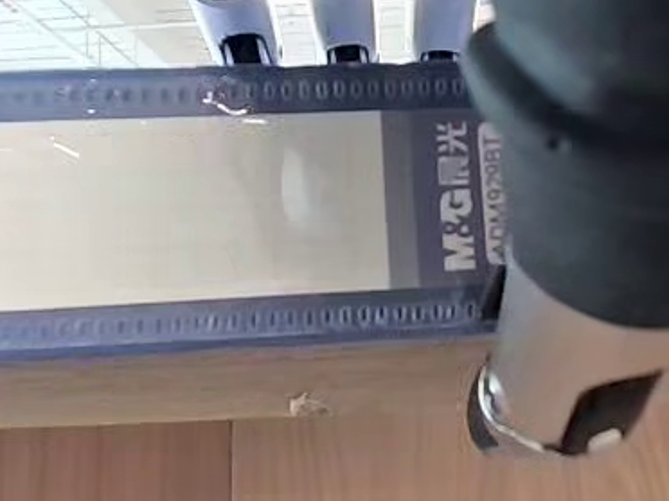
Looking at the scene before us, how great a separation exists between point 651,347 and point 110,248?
0.09 metres

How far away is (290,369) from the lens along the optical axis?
10.7cm

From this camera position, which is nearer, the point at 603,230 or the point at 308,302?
the point at 603,230

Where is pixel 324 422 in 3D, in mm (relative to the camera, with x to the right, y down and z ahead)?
(-4, 113, 372)

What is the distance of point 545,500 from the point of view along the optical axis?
350 millimetres

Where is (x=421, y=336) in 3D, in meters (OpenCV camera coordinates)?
(0.016, 0.016, 0.101)

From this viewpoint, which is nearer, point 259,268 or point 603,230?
point 603,230

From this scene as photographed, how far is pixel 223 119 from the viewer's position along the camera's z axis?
10.9cm

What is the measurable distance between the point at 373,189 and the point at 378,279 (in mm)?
17

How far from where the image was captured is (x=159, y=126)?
4.35 inches

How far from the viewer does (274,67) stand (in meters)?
0.11

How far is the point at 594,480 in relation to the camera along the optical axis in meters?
0.35

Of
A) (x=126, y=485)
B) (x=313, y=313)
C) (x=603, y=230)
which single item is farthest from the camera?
(x=126, y=485)

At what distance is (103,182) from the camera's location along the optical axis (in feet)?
0.36

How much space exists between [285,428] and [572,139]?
1.174 ft

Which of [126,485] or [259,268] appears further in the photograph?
[126,485]

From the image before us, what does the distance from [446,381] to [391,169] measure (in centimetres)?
5.0

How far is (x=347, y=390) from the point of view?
4.93 inches

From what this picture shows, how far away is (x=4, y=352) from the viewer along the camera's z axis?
0.11 m

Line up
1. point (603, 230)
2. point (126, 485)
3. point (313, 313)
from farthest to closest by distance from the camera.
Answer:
point (126, 485)
point (313, 313)
point (603, 230)

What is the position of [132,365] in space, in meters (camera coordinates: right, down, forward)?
(-0.036, 0.020, 0.107)

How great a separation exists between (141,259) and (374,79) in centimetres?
5.6

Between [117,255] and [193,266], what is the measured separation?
14 millimetres
